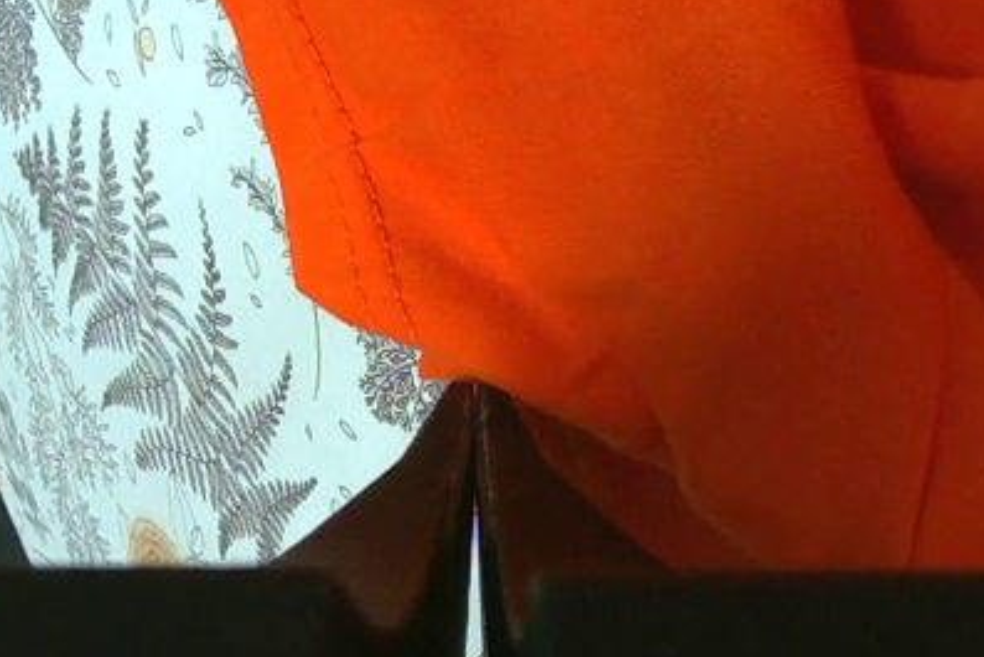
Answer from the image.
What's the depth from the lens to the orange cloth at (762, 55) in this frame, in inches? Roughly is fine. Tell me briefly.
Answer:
Depth: 4 inches.
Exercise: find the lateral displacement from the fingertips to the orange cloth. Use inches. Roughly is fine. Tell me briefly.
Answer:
Just about 1 inch right.
